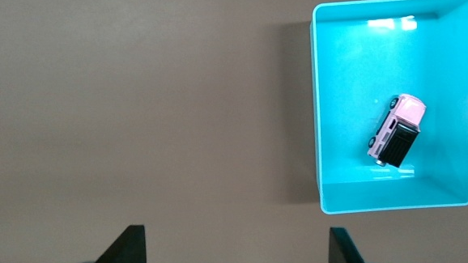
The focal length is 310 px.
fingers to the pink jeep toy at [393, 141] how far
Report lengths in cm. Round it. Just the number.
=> 43
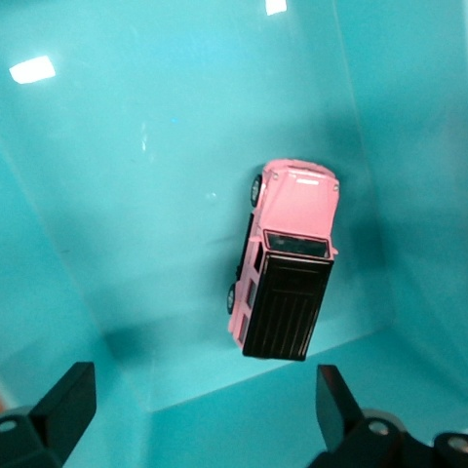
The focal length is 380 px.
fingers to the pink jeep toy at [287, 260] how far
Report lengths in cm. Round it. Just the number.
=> 8
